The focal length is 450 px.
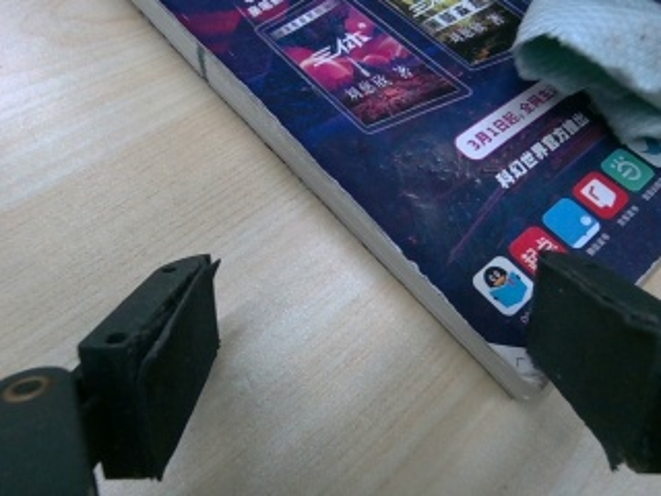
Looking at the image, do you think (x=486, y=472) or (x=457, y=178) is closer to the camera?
(x=486, y=472)

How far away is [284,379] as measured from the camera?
0.354 ft

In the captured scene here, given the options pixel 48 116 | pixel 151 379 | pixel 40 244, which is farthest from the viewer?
pixel 48 116

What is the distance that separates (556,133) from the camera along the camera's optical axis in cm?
13.7

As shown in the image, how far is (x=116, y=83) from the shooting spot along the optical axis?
0.489 ft

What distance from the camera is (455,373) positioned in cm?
11.1

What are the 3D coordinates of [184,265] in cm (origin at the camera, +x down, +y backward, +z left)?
(0.3, -8.7, 2.8)

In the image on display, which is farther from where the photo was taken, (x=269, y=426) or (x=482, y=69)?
(x=482, y=69)

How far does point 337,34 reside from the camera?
15.2 cm

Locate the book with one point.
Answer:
(436,156)

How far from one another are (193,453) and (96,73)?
0.126 metres

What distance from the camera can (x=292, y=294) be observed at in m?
0.118

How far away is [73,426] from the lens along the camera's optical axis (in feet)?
0.176

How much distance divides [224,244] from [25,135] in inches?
2.87

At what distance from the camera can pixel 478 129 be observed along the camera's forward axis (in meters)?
0.136

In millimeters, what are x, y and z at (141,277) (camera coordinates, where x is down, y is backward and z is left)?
(8, -118, 49)

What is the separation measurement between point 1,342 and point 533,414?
0.129 meters

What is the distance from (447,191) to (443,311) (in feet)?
0.112

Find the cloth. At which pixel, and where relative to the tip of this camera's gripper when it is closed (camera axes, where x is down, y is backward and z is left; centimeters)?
[645, 71], offset (-5.8, -1.2, -7.9)
